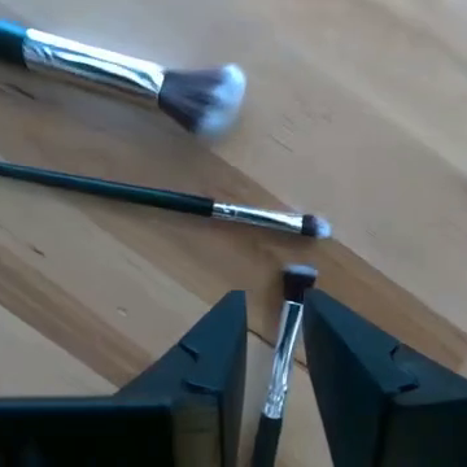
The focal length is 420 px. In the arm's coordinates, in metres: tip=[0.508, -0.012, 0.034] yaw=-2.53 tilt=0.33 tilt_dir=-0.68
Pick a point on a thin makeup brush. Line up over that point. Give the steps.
Thin makeup brush: at (304, 225)
Going straight down, the gripper lands at: (279, 284)
Gap right in the picture ≈ 0.007 m
Gap up in the picture ≈ 0.019 m
Picture right, in the arm's axes = (cos(yaw), sin(yaw)) = (cos(-2.53), sin(-2.53)) = (-0.819, -0.574)
Picture up, in the arm's axes = (-sin(yaw), cos(yaw)) = (0.574, -0.819)
Move = gap right × picture right + gap up × picture up = 0.007 × (-0.819, -0.574) + 0.019 × (0.574, -0.819) = (0.005, -0.020) m
New position = tip + move = (0.508, -0.012) + (0.005, -0.020) = (0.513, -0.032) m
Distance to move = √(0.005² + (-0.020)²) = 0.021 m
Lined up to begin with (within 0.02 m)? 0.021 ≥ 0.02, so no
